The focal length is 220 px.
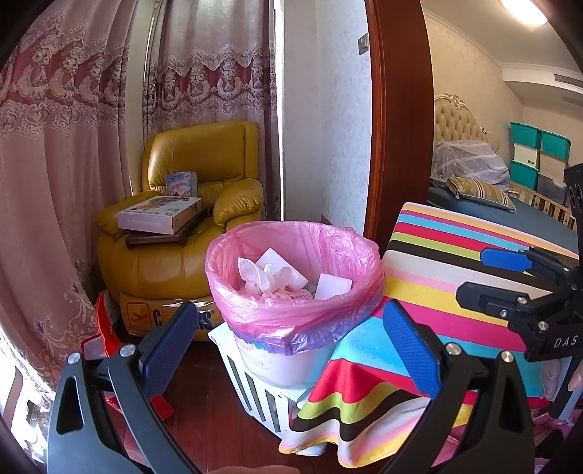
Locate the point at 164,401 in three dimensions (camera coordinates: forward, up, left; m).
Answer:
(0.562, -0.591, 0.462)

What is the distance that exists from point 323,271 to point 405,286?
0.17 m

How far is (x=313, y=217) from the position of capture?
1677 millimetres

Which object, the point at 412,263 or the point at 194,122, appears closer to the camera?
the point at 412,263

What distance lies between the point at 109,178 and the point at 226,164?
776mm

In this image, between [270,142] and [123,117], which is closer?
[123,117]

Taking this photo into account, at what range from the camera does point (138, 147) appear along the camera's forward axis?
1.26 m

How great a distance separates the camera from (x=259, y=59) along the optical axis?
1259mm

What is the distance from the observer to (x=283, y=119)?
137.9cm

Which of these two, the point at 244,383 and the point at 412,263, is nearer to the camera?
the point at 412,263

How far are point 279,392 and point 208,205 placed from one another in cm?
119.1

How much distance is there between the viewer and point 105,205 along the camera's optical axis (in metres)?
1.00

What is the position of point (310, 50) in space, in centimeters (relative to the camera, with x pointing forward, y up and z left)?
(114.8, 131.8, -13.9)

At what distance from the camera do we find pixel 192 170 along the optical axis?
1.29 meters

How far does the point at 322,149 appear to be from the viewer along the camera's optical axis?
1.40 metres

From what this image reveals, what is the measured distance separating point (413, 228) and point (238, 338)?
0.42 meters

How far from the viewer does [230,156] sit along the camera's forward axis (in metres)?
1.33
